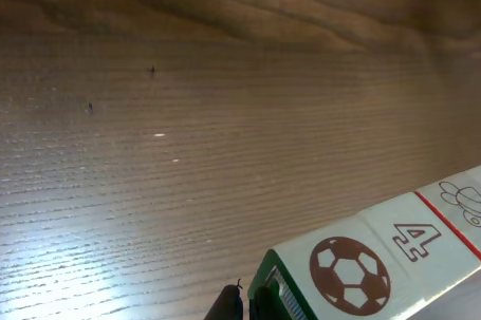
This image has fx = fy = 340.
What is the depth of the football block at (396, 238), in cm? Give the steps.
True span ≈ 2.9 cm
Endpoints: (375, 205), (436, 298)
Span in the image = sqrt((436 - 375)^2 + (298 - 205)^2) = 111 px
Distance from the camera = focal length * true span / span in the image = 340 * 2.9 / 111 = 8.9 cm
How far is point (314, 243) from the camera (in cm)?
8.8
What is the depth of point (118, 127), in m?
0.185
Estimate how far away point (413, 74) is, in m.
0.291
